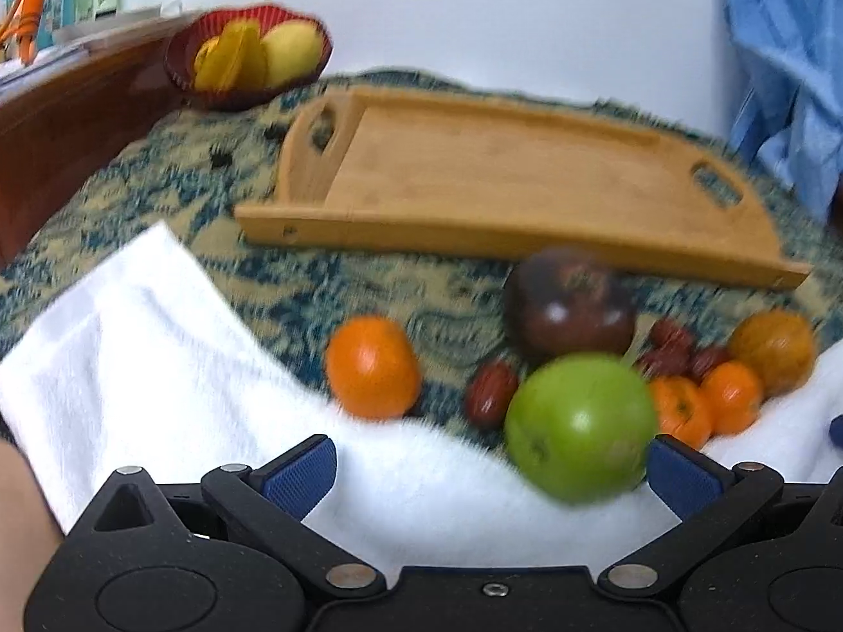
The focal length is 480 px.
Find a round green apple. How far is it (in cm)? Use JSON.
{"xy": [580, 425], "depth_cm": 16.0}
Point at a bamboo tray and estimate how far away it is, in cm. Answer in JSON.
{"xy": [377, 169], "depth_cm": 32.9}
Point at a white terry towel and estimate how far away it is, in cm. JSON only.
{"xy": [137, 370], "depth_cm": 16.7}
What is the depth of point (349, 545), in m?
0.148
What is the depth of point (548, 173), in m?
0.372
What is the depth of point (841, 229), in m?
0.669
